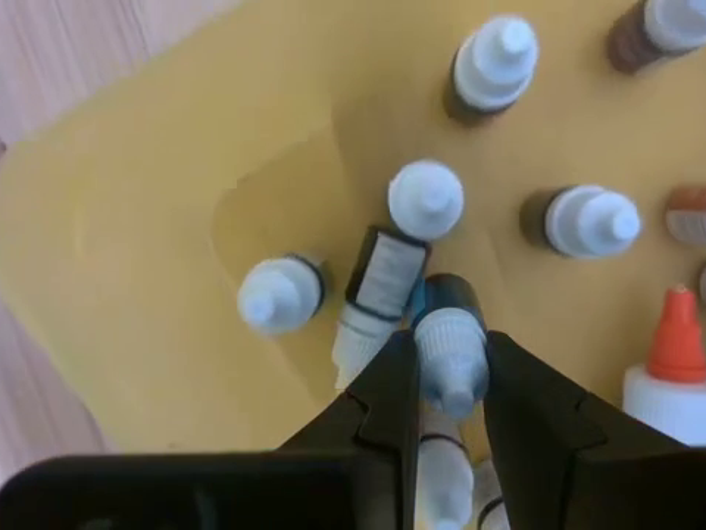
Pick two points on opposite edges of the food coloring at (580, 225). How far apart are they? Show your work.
Physical size ≈ 1.7 cm
Endpoints: (580, 186), (580, 258)
Apparent size = 258 - 186 = 72 px
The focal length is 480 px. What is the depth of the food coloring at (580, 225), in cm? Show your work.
Depth = focal length · physical size / apparent size = 480 · 1.7 / 72 = 11.3 cm
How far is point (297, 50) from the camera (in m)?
0.14
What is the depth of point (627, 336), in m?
0.15
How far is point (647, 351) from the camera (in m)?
0.15
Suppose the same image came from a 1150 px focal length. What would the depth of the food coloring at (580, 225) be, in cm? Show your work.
Depth = focal length · physical size / apparent size = 1150 · 1.7 / 72 = 27.2 cm
